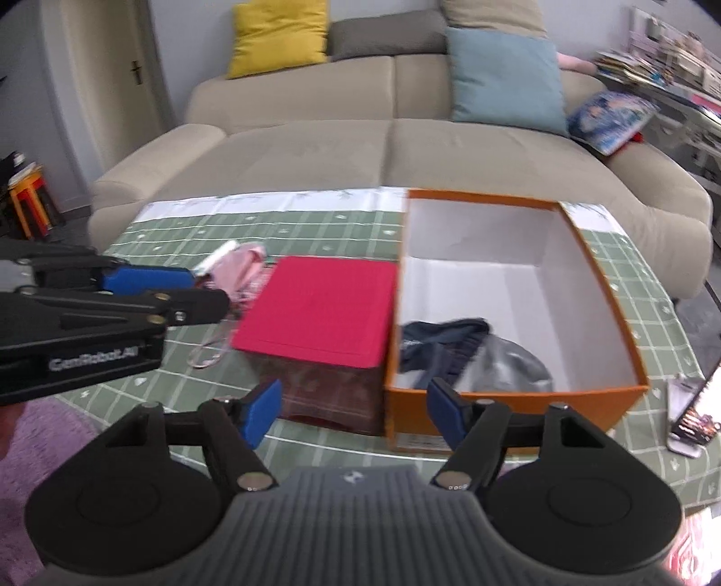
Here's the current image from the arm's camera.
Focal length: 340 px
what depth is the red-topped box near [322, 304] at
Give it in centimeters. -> approx. 26.9 cm
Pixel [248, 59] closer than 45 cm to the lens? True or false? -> false
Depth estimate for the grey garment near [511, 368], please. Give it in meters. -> approx. 0.289 m
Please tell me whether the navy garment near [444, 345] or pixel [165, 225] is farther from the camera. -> pixel [165, 225]
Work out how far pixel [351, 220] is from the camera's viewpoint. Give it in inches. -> approx. 23.0 in
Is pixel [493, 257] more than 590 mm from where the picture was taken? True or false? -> false
